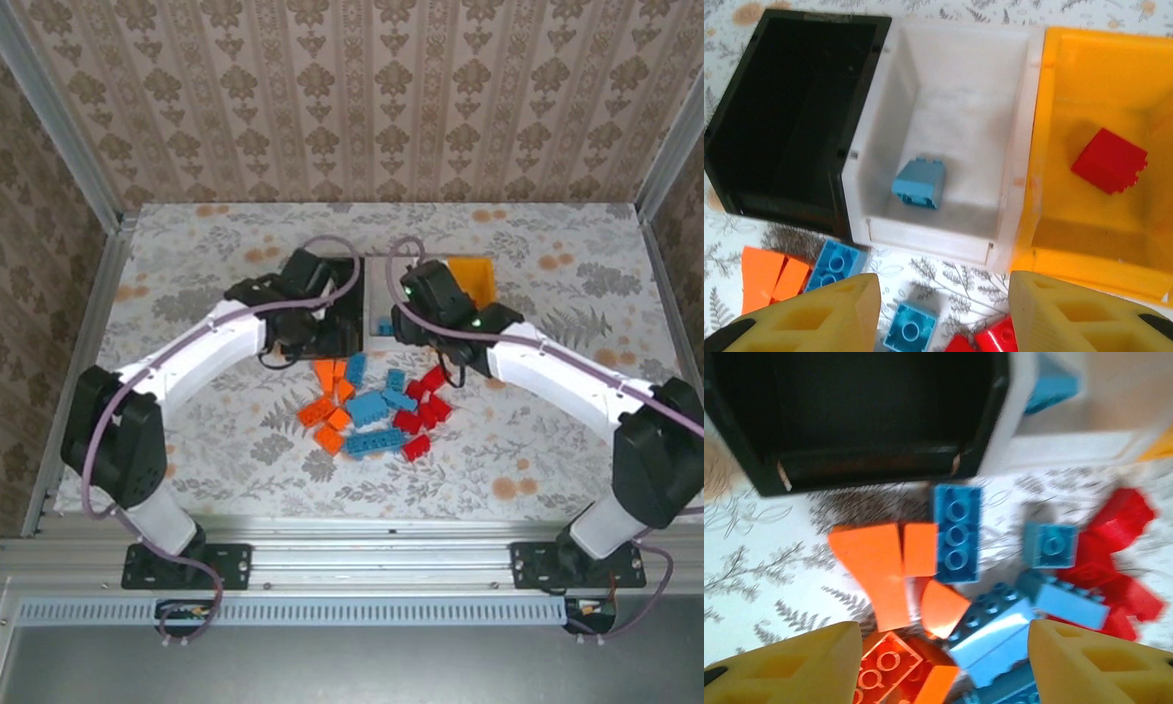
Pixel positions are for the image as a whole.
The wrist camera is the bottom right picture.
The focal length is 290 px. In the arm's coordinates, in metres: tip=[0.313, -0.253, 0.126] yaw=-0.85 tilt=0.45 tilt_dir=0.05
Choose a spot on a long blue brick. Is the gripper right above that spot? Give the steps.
Long blue brick: at (958, 533)
Spot straight below the gripper: (906, 575)
Gap right in the picture ≈ 0.036 m
Gap up in the picture ≈ 0.021 m
Picture right, in the arm's axes = (cos(yaw), sin(yaw)) = (cos(-0.85), sin(-0.85)) = (0.660, -0.751)
Picture up, in the arm's axes = (-sin(yaw), cos(yaw)) = (0.751, 0.660)
Move = gap right × picture right + gap up × picture up = 0.036 × (0.660, -0.751) + 0.021 × (0.751, 0.660) = (0.040, -0.013) m
New position = tip + move = (0.313, -0.253) + (0.040, -0.013) = (0.353, -0.266) m
Length of the move = √(0.040² + (-0.013)²) = 0.042 m
Lined up (within 0.02 m)? 0.042 ≥ 0.02, so no
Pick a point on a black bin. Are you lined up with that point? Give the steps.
Black bin: at (865, 473)
Spot straight below the gripper: (906, 575)
Gap right in the picture ≈ -0.021 m
Gap up in the picture ≈ 0.057 m
Picture right, in the arm's axes = (cos(yaw), sin(yaw)) = (cos(-0.85), sin(-0.85)) = (0.660, -0.751)
Picture up, in the arm's axes = (-sin(yaw), cos(yaw)) = (0.751, 0.660)
Move = gap right × picture right + gap up × picture up = -0.021 × (0.660, -0.751) + 0.057 × (0.751, 0.660) = (0.029, 0.053) m
New position = tip + move = (0.313, -0.253) + (0.029, 0.053) = (0.342, -0.200) m
Length of the move = √(0.029² + 0.053²) = 0.060 m
Lined up (within 0.02 m)? 0.060 ≥ 0.02, so no
